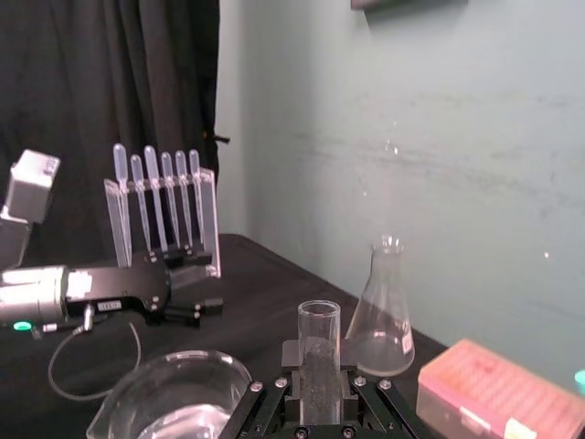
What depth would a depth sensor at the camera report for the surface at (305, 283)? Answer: In this image, the depth of the surface at (305, 283) is roughly 24.6 inches.
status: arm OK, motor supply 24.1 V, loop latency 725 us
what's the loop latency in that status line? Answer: The loop latency is 725 us.
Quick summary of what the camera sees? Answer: A lab-style bench with a dark cover holds a glass dish, a conical flask, a rack of plastic pipettes and a pink-topped box, with a second robot arm at left and a clear cylinder at the gripper.
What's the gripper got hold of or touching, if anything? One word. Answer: Cylinder
